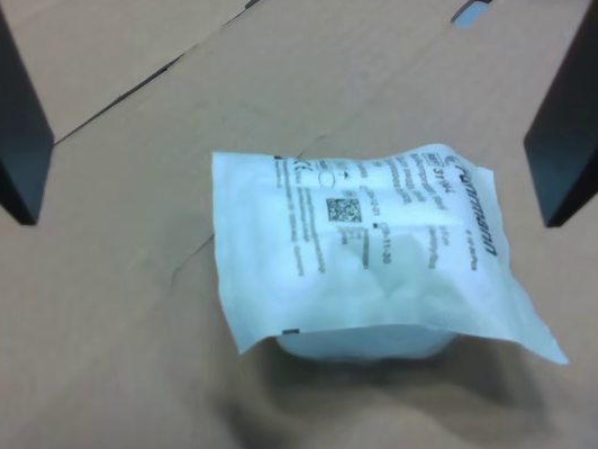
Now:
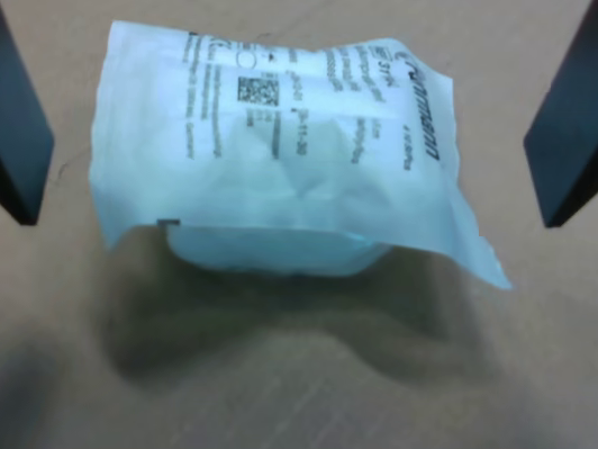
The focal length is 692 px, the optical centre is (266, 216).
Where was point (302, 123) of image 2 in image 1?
[386, 237]
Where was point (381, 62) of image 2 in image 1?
[436, 169]
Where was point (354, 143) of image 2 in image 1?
[430, 251]
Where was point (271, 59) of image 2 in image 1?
[346, 176]
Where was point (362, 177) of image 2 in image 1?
[439, 279]
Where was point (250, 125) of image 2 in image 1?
[344, 243]
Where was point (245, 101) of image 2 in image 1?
[335, 221]
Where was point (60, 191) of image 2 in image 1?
[174, 295]
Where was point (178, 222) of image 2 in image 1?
[297, 330]
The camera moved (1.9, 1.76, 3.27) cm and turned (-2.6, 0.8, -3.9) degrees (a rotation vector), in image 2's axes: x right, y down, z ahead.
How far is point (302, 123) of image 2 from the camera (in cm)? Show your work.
In image 1: (386, 237)
Lens distortion: small
With the camera's turn undone = (386, 237) rotated by (2.6, -0.8, 3.9) degrees = (375, 213)
Shift in y = 213 - 123 = 90 px
Pixels from centre = 213 - 216 = -3 px
Depth = (focal length · move down - pixels from centre · move ahead) / shift = (692 · 1.76 - (-3) · 3.27) / 90 = (1217.92 - (-9.81)) / 90 = 1227.73 / 90 = 13.6 cm
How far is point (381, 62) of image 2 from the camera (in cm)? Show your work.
In image 1: (436, 169)
Lens distortion: small
With the camera's turn undone = (436, 169) rotated by (2.6, -0.8, 3.9) degrees = (430, 149)
Shift in y = 149 - 62 = 87 px
Pixels from centre = 149 - 216 = -67 px
Depth = (focal length · move down - pixels from centre · move ahead) / shift = (692 · 1.76 - (-67) · 3.27) / 87 = (1217.92 - (-219.09)) / 87 = 1437.01 / 87 = 16.5 cm
